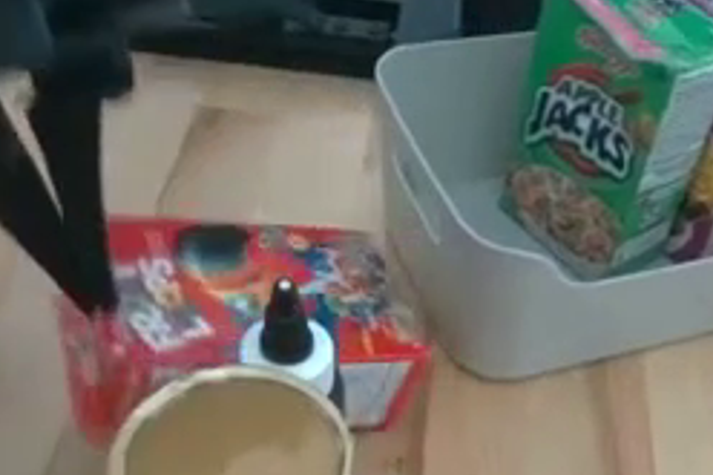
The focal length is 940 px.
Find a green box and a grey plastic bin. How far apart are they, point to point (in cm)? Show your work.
Green box: pixel (633, 53), depth ≈ 35.6 cm
Grey plastic bin: pixel (524, 320), depth ≈ 37.4 cm
Difference in the image plane ≈ 10.9 cm
Depth difference = 37.4 - 35.6 = 1.8 cm
Total distance = √(difference in the image plane² + depth difference²) = √(10.9² + 1.8²) = 11.0 cm
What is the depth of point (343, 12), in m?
0.546
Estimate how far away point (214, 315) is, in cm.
31.9
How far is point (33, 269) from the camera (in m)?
0.407
